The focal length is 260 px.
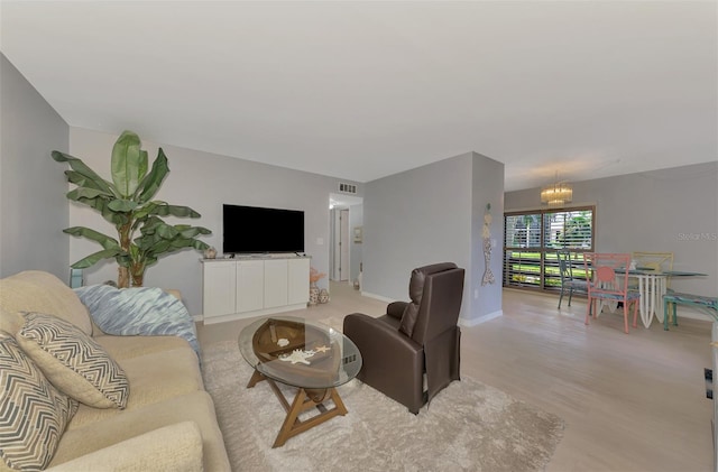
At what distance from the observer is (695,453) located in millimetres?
1489

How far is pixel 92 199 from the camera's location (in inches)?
108

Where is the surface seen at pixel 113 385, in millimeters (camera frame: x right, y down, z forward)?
(-1039, 633, 1120)

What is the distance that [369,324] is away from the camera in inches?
78.0

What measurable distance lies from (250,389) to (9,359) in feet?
4.85

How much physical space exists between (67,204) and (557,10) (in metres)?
4.74

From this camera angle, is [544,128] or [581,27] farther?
[544,128]

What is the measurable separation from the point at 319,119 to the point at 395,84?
949 mm

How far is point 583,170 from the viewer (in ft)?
14.8

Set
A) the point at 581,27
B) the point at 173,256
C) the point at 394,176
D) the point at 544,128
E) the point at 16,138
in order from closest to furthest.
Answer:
the point at 581,27 < the point at 16,138 < the point at 544,128 < the point at 173,256 < the point at 394,176

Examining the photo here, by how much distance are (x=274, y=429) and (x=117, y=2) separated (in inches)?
101

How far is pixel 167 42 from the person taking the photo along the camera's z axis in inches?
66.4

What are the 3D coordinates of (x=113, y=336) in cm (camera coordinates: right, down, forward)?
(-178, 73, 192)

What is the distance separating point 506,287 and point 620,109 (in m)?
5.00

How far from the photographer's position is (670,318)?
3998 millimetres

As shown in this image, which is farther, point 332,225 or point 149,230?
point 332,225

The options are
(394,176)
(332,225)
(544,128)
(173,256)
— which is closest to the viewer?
(544,128)

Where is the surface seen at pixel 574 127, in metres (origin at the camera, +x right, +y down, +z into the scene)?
(2.30, -1.16, 2.82)

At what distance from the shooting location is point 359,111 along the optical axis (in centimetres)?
257

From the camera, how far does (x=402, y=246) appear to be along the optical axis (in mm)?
4680

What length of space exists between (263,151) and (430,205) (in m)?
2.65

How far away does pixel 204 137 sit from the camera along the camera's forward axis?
3273mm

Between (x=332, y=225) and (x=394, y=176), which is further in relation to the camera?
(x=332, y=225)
